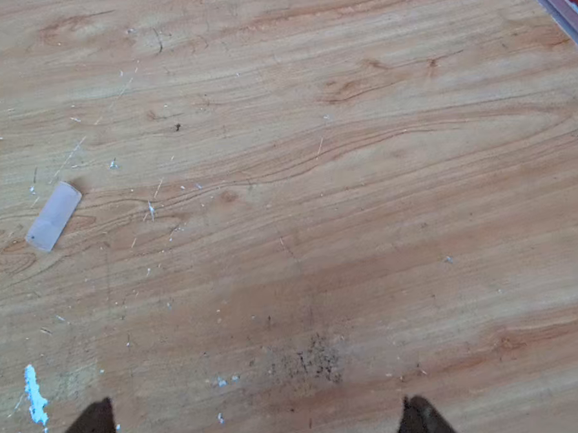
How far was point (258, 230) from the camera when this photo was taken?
0.818 feet

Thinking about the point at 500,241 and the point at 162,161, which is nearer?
the point at 500,241

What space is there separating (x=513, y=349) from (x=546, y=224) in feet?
0.23

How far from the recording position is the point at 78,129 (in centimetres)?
28.3

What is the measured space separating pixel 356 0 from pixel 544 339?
0.25 m

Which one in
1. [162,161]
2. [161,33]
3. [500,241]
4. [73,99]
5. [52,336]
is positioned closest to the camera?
[52,336]

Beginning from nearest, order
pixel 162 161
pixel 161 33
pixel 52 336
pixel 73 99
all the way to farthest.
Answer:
pixel 52 336, pixel 162 161, pixel 73 99, pixel 161 33

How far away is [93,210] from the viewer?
255 mm

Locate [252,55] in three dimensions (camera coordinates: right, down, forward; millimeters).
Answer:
(-28, -112, 311)

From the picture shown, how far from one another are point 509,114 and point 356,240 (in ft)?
0.44

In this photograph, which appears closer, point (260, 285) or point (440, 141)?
point (260, 285)

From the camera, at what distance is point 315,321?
22.8 centimetres

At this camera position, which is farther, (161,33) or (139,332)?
(161,33)

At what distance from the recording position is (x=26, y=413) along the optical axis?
20.8 centimetres

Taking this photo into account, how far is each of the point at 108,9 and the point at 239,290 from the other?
0.837 ft

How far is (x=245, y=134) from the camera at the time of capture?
0.28 meters

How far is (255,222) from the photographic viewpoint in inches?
9.93

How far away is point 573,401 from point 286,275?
14.0 cm

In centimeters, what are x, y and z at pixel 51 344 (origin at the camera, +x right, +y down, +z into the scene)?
(-12.3, 6.1, 22.2)

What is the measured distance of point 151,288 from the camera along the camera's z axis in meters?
0.23

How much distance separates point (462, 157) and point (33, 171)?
270 mm

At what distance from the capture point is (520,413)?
0.21m

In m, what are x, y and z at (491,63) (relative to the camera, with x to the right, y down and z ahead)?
(0.140, -0.101, 0.306)
